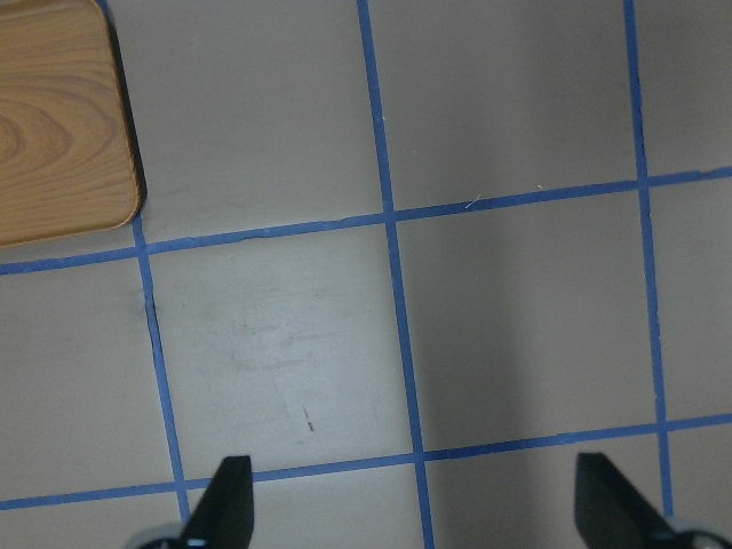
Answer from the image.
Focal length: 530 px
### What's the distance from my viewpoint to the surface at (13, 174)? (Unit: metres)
Around 0.505 m

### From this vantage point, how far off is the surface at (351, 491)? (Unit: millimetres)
Around 531 mm

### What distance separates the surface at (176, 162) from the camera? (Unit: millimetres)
Around 504 mm

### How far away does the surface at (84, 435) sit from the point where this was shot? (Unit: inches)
Around 20.9 in

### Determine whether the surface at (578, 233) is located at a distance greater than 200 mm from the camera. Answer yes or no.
Yes

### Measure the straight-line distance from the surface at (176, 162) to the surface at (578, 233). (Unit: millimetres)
Around 389 mm

